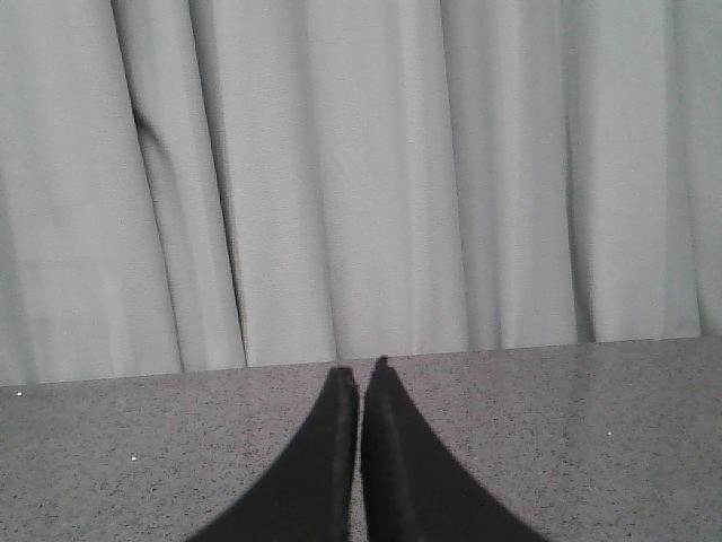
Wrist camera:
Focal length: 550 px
- distance from the surface at (x=485, y=151) to the surface at (x=67, y=372): 54.8 cm
- camera-to-surface at (x=67, y=372) distance: 65.2 cm
- measured depth of the surface at (x=18, y=35): 57.8 cm
- farther from viewpoint the surface at (x=485, y=151) vs the surface at (x=514, y=460): The surface at (x=485, y=151)
- the surface at (x=439, y=333) depth (from camera): 66.1 cm
- the surface at (x=271, y=50) depth (from camera): 58.5 cm
- distance camera to the surface at (x=333, y=26): 61.0 cm
